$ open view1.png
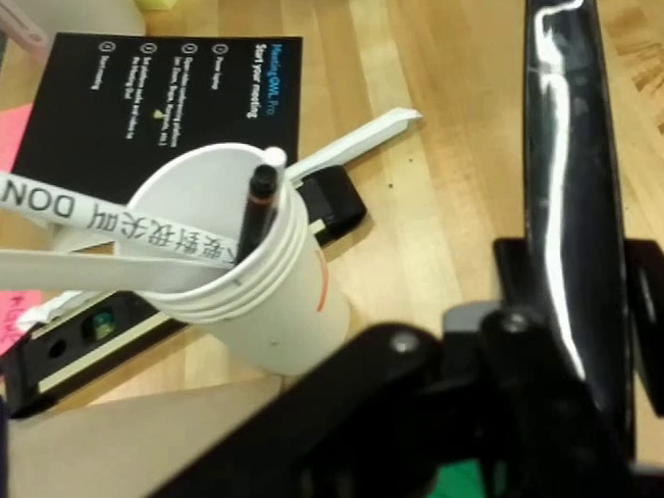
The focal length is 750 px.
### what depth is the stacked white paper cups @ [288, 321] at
35.2 cm

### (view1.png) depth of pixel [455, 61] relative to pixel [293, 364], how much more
9.5 cm

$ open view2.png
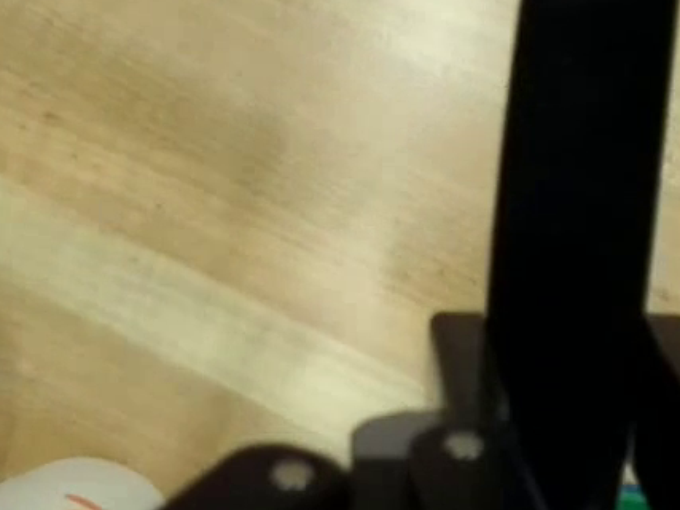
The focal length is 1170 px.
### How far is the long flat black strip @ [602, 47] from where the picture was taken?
15.2 cm

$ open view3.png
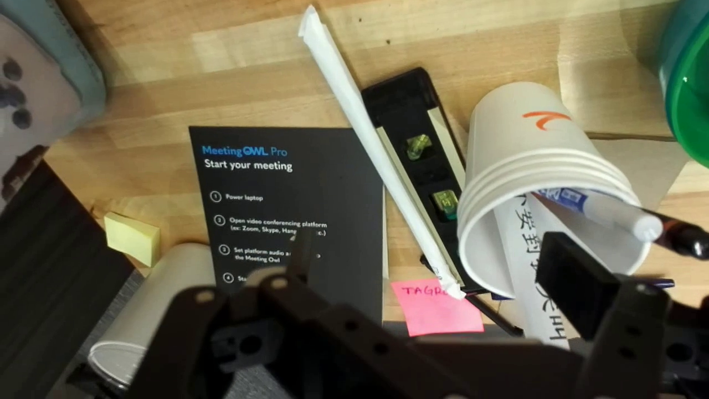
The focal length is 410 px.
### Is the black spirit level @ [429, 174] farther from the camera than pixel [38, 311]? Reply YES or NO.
NO

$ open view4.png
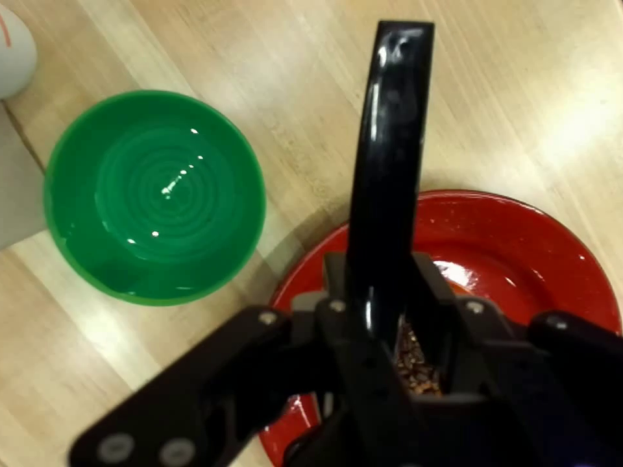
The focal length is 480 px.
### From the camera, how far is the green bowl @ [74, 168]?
26.5 cm

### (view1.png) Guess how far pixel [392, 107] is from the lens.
48.2 cm

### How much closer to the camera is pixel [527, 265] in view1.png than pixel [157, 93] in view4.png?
10.1 cm

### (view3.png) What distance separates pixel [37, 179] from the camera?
60.6 cm

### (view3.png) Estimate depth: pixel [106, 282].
68.2 cm

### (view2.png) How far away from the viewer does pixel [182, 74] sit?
32.5 cm

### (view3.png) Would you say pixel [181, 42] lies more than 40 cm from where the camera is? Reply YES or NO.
NO

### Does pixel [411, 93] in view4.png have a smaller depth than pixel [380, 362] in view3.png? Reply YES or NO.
NO

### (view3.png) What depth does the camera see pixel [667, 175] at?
26.8 cm

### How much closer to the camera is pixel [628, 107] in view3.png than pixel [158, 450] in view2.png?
8.9 cm

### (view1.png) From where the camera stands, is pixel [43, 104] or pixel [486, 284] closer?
pixel [486, 284]

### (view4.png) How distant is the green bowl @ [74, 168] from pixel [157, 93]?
6.8 cm

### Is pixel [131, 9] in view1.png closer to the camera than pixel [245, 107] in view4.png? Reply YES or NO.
NO

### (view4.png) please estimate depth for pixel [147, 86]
29.6 cm

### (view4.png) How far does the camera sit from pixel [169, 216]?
30.0 cm

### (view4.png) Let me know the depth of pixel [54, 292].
31.3 cm

